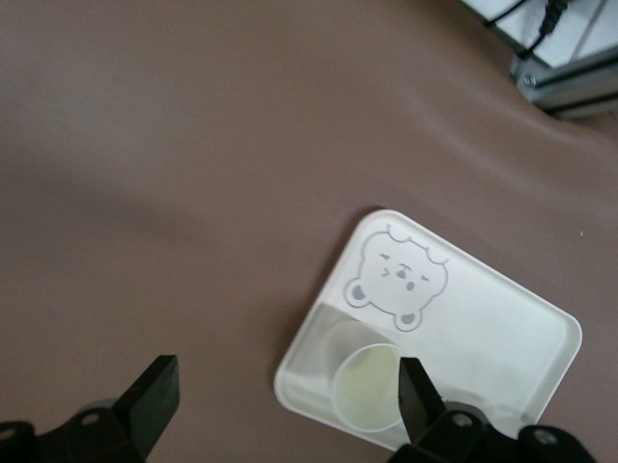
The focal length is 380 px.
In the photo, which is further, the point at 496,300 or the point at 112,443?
the point at 496,300

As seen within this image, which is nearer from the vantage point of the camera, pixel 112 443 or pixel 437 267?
pixel 112 443

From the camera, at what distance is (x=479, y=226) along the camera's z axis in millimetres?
390

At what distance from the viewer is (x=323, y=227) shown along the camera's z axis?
35.8cm

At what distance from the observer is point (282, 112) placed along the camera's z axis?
337 millimetres

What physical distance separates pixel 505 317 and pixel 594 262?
127mm

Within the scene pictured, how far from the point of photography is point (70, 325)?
1.066 feet

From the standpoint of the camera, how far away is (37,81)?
0.296 m

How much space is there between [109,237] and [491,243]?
1.223ft

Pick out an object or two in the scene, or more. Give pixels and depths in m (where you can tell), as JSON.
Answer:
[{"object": "cup", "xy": [367, 389]}, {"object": "tray", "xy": [502, 319], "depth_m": 0.409}]

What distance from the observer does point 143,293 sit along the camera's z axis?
0.334 meters

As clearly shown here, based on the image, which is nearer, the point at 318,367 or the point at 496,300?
the point at 318,367

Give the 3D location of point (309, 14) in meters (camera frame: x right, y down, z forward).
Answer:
(-0.002, -0.197, 0.331)

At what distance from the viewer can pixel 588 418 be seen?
452 millimetres

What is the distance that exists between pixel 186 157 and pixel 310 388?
246mm

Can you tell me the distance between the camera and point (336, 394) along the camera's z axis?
286 mm

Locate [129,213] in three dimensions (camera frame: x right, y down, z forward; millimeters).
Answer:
(-158, -19, 323)

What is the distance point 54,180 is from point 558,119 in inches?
19.18
